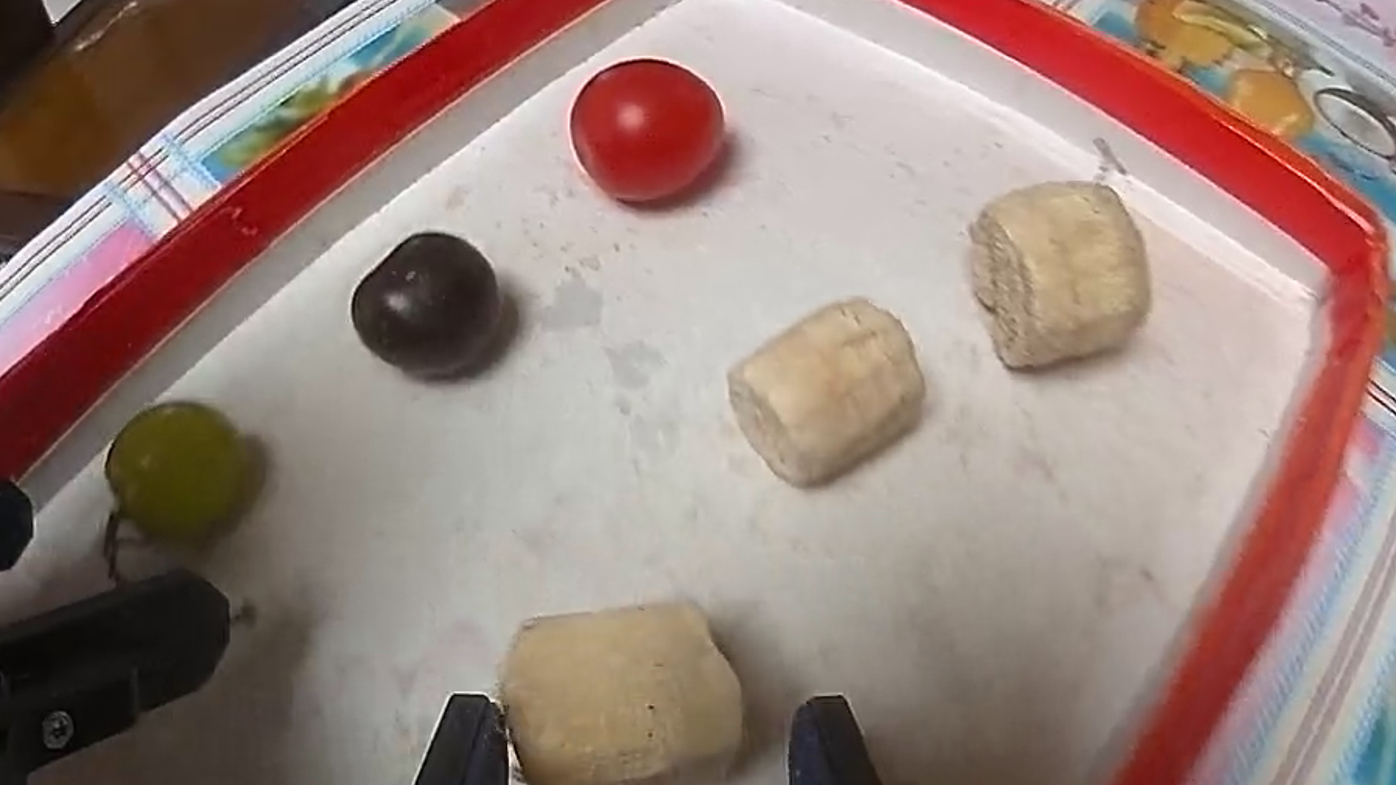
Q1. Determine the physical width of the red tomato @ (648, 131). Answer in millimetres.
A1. 32mm

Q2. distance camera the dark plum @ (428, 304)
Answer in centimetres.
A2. 16.9cm

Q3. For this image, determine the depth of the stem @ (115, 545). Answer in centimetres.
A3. 17.2cm

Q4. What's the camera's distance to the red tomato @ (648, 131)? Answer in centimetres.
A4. 18.4cm

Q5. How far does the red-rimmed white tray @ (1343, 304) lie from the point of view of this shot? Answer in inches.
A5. 6.2in

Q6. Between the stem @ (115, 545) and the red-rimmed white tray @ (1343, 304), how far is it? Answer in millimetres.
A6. 257mm

